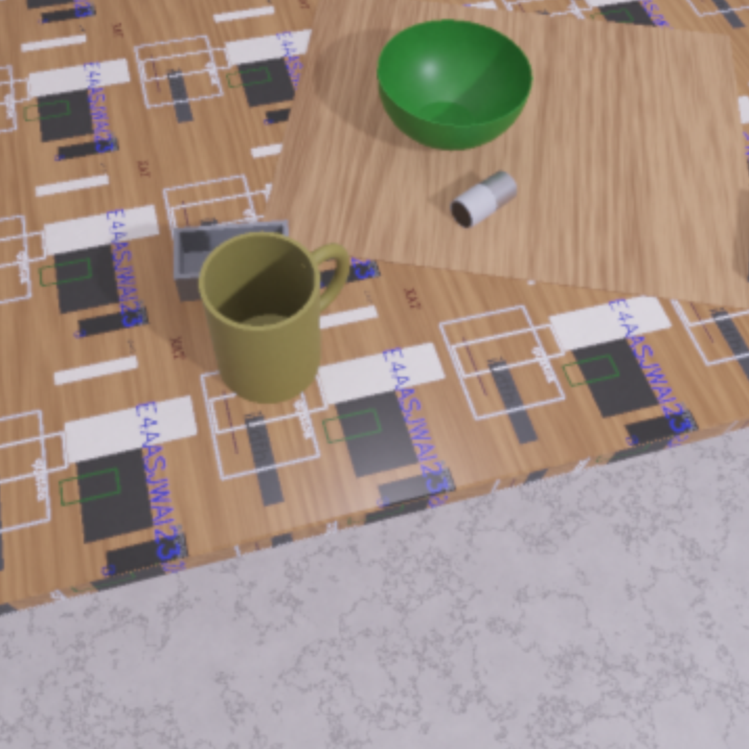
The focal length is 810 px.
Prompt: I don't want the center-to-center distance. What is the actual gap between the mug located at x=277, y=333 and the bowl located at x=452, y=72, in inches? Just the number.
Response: 5.6

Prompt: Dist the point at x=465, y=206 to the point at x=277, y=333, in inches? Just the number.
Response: 8.6

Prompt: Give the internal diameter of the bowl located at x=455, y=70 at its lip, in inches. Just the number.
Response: 4.9

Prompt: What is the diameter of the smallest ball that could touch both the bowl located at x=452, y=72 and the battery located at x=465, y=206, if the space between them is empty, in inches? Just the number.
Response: 1.0

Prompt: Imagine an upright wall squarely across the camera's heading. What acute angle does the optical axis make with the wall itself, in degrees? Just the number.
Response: 29

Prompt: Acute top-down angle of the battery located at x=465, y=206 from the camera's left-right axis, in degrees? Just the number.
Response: 41

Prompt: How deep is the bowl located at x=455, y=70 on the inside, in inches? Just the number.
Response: 2.2

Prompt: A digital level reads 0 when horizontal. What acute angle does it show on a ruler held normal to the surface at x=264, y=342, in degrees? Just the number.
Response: 0

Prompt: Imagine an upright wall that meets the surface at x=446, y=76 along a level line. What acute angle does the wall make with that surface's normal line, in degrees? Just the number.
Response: 43

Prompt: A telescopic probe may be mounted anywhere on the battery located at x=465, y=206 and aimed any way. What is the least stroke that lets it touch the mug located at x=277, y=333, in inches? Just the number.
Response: 4.7

